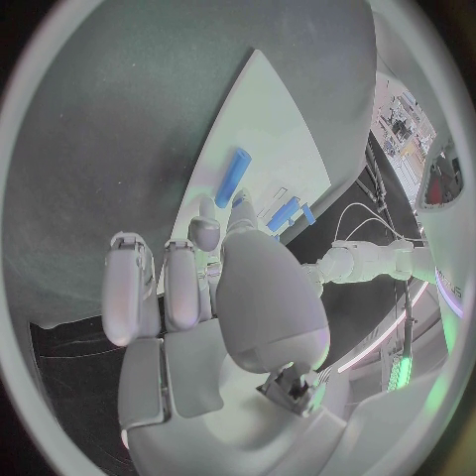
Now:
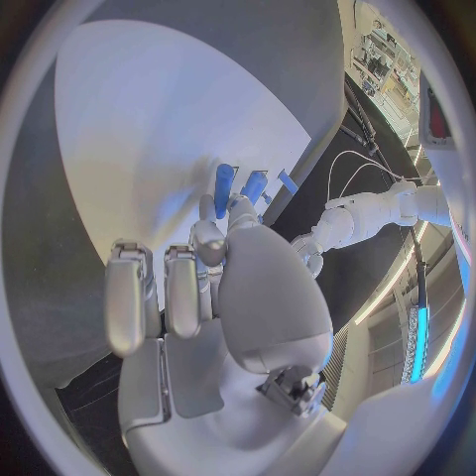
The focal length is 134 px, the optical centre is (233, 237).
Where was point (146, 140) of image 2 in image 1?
[255, 149]
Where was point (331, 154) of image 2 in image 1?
[344, 202]
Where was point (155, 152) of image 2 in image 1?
[254, 158]
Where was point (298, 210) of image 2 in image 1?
[306, 244]
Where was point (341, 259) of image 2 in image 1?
[337, 299]
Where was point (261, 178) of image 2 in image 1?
[297, 202]
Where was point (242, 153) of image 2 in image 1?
[289, 180]
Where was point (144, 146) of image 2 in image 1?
[252, 152]
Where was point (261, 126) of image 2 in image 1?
[304, 167]
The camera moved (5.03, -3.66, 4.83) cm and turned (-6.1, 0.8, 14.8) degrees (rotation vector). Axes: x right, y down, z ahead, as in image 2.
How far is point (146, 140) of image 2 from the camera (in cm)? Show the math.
Match in image 1: (255, 149)
Lens distortion: too large to triangulate
Depth by eye ≈ 6.0 cm
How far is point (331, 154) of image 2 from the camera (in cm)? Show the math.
Match in image 1: (344, 202)
Lens distortion: too large to triangulate
Depth by eye ≈ 52.3 cm
